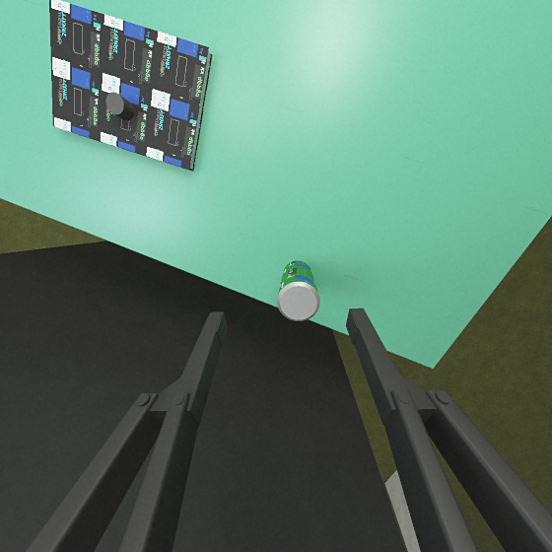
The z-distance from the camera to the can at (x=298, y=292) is 24.0cm.
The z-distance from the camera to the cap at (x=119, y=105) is 29.3cm.
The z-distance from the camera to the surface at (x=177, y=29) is 28.9cm.
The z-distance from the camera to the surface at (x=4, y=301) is 48.5cm.
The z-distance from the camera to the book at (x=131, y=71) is 29.6cm.
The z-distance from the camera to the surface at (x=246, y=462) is 36.8cm.
